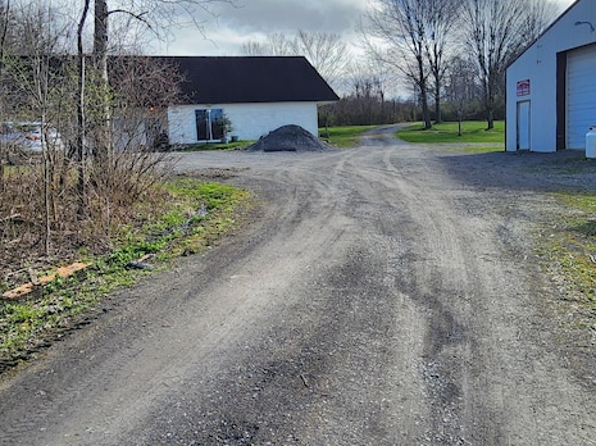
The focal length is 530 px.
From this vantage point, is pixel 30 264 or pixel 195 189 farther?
pixel 195 189

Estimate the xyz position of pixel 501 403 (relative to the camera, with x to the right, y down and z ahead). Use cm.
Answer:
(120, 106, 310)

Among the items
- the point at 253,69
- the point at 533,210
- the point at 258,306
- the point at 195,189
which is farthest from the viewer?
the point at 253,69

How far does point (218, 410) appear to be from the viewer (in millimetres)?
3134

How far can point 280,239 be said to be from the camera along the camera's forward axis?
730 cm

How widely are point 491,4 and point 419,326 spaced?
47167 mm

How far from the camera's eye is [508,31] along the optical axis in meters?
44.8

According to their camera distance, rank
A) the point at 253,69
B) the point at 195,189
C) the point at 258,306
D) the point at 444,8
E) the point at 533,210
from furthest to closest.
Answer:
1. the point at 444,8
2. the point at 253,69
3. the point at 195,189
4. the point at 533,210
5. the point at 258,306

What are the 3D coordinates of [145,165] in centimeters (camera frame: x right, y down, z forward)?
(-276, -104, 976)

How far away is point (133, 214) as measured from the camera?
29.2 ft

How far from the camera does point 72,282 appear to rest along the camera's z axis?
5.94 m

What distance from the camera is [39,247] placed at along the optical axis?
23.3ft

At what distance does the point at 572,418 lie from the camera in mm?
2917

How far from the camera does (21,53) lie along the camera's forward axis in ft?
24.6

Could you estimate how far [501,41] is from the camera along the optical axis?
148 feet

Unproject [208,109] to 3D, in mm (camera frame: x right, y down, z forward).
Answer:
(-5570, -7089, 33233)

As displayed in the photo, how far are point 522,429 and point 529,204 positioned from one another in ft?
23.7

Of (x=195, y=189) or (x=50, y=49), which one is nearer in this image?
(x=50, y=49)

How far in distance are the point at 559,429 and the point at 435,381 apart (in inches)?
30.4

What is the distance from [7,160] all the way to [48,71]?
1358 millimetres

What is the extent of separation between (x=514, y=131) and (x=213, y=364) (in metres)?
22.7

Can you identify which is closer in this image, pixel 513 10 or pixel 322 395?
pixel 322 395

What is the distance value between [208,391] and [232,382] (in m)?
0.17
